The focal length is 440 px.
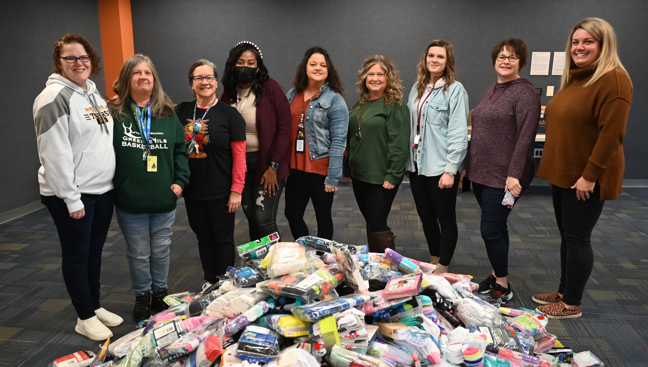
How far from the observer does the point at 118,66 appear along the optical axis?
5.55 metres

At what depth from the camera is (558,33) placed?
5.27 m

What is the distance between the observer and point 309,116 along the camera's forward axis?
2562 millimetres

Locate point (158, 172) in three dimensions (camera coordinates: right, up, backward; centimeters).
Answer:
(-81, 5, -215)

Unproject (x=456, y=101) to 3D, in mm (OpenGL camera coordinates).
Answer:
(742, 457, -2455)

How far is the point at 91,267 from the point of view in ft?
7.23

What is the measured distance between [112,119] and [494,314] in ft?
6.35

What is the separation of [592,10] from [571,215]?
13.8ft

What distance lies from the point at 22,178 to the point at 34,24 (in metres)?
1.54

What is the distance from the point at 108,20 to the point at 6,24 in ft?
4.92

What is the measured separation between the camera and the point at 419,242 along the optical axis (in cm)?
350

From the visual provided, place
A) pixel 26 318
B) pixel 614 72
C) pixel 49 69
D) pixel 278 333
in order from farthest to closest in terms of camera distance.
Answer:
1. pixel 49 69
2. pixel 26 318
3. pixel 614 72
4. pixel 278 333

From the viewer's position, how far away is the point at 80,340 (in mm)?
2152

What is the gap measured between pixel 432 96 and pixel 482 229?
809 mm

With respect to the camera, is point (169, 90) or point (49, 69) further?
point (169, 90)

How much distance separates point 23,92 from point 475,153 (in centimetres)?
430

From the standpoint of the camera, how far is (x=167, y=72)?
19.4 feet

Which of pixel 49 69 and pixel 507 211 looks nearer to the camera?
pixel 507 211

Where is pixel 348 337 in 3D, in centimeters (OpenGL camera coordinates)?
(8, -54, -153)

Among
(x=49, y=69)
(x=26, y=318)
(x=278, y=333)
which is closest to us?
(x=278, y=333)

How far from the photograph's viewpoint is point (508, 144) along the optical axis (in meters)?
2.32

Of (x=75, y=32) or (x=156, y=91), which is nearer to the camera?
(x=156, y=91)

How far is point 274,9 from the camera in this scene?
568 centimetres
